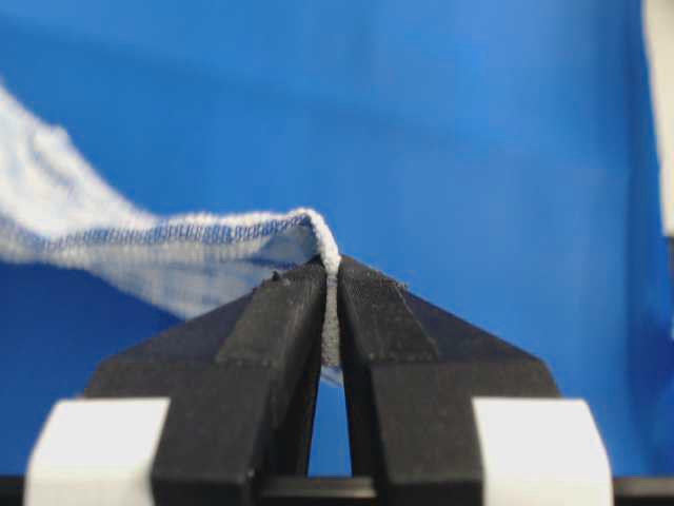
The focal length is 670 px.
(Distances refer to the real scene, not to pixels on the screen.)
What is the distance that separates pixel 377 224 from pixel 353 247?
0.060ft

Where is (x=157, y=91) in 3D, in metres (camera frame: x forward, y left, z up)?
(0.305, 0.079, 0.074)

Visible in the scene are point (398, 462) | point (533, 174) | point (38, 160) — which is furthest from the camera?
point (533, 174)

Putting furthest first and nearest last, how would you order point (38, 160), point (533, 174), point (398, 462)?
point (533, 174)
point (38, 160)
point (398, 462)

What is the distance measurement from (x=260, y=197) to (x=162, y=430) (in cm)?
23.6

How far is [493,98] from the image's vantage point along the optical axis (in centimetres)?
37.1

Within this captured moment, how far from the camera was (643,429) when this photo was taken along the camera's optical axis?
345 millimetres

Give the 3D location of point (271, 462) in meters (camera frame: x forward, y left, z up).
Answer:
(0.090, 0.008, -0.028)

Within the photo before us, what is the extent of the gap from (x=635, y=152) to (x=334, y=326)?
0.308 meters

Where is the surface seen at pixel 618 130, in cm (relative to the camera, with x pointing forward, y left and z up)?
(39.7, -17.3, 7.3)

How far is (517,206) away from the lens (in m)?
0.357

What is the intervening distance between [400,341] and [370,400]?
0.040 feet

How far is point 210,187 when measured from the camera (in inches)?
11.82

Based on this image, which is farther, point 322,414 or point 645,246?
point 645,246

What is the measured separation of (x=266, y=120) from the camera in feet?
1.048

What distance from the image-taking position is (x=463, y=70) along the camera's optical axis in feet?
1.211

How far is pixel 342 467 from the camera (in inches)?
11.16

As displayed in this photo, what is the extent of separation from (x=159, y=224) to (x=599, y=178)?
250 millimetres

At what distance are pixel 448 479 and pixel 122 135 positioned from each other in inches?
10.07

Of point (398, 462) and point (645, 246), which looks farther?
point (645, 246)

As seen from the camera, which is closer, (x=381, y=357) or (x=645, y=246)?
(x=381, y=357)

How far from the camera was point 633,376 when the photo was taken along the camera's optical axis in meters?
0.351

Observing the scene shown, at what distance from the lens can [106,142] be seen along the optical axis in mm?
289
